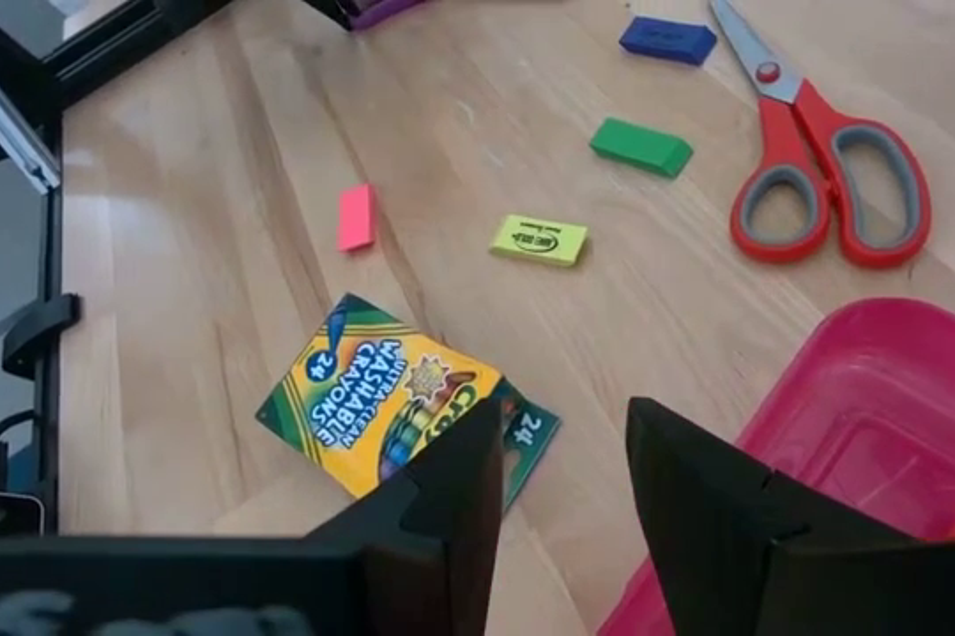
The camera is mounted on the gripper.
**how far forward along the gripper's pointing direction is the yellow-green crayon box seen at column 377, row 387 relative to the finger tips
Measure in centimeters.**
That'd be 12.4 cm.

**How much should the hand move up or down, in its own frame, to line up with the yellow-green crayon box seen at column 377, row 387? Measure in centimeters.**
Move 5.8 cm down.

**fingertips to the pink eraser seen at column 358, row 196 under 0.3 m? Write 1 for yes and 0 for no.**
1

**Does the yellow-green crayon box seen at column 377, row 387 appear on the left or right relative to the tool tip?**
Left, judging by the image.

